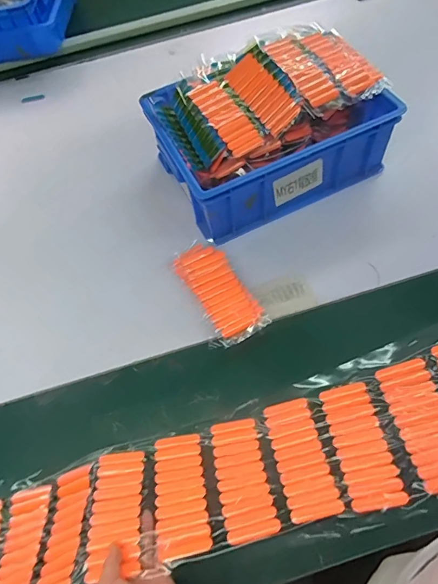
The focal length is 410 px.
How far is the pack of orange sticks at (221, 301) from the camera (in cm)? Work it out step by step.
Endpoints: (190, 246), (249, 336)
Real size ≈ 18.8 cm
Apparent size = √((249 − 190)² + (336 − 246)²) = 108 px
Distance = focal length × real size ÷ apparent size = 410 × 18.8 ÷ 108 = 71.4 cm
